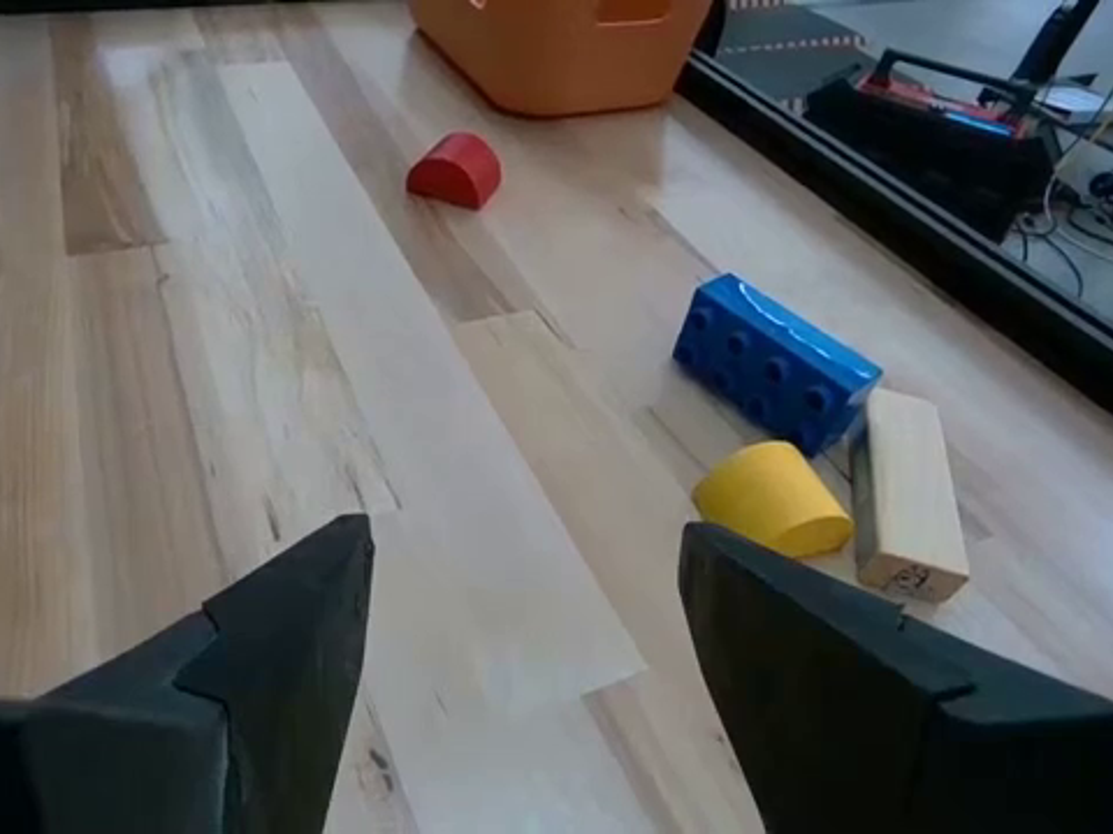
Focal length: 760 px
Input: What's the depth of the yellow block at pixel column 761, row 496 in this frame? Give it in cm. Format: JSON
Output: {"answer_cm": 22.0}
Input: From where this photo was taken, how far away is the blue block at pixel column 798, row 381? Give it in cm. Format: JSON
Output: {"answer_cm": 24.6}
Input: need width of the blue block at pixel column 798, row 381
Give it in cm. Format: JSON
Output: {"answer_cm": 3.6}
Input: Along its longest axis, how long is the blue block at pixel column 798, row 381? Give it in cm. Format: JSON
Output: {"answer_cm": 6.4}
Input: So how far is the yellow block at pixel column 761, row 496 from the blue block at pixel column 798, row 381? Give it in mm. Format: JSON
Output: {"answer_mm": 50}
